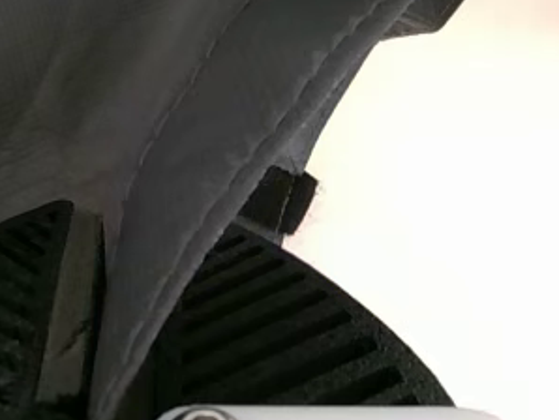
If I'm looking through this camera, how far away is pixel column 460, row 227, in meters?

0.425 meters

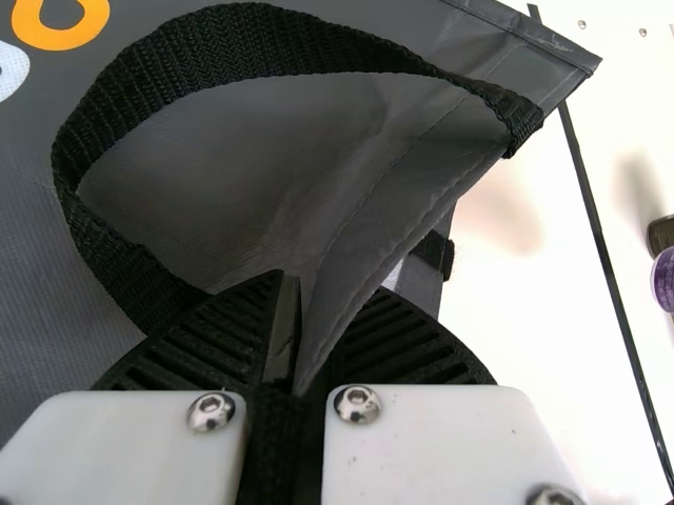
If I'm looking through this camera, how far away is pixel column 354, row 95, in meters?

0.240 meters

